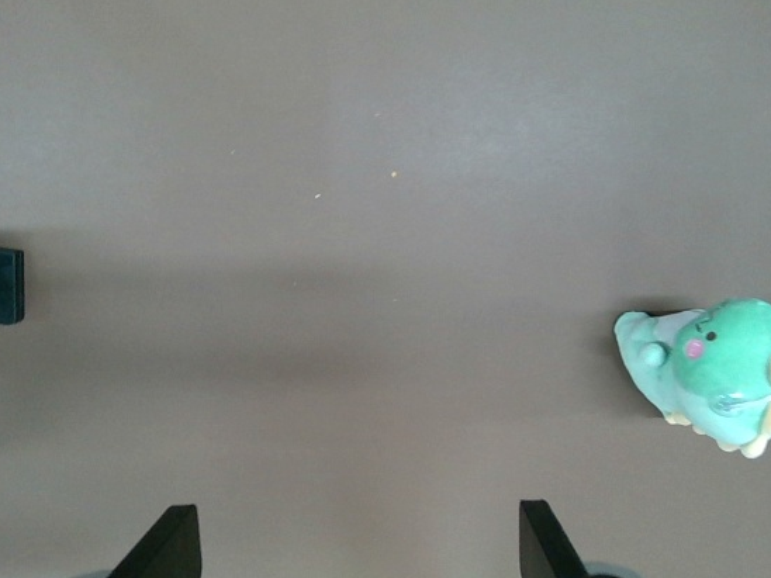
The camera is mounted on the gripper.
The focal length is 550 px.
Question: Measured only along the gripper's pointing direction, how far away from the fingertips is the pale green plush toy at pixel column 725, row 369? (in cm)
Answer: 26.9 centimeters.

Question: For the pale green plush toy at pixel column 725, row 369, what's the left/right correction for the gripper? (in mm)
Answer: Right: 279 millimeters.

